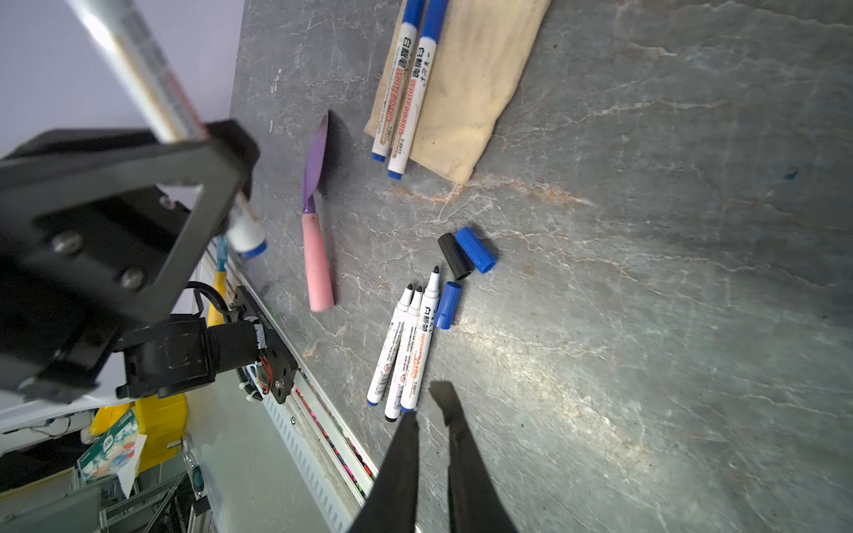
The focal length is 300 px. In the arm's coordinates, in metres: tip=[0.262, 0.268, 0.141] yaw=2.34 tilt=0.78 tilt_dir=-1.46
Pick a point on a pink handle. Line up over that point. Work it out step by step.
Pink handle: pixel (318, 263)
Where the gripper would land: (549, 334)
Offset right in the picture ~ -0.237 m
Offset up in the picture ~ 0.040 m
Picture right, in the arm's axes = (cos(yaw), sin(yaw)) = (cos(2.34), sin(2.34)) = (-0.696, 0.718)
Picture up, in the arm's axes = (-sin(yaw), cos(yaw)) = (-0.718, -0.696)
Move = offset right * picture right + offset up * picture up = -0.237 * (-0.696, 0.718) + 0.040 * (-0.718, -0.696) = (0.136, -0.198) m
Target = tip + move = (0.262, 0.268) + (0.136, -0.198) = (0.398, 0.070) m
Distance to move = sqrt(0.136**2 + (-0.198)**2) = 0.240 m
Lined up before moving (within 0.02 m)? 0.240 >= 0.02, so no
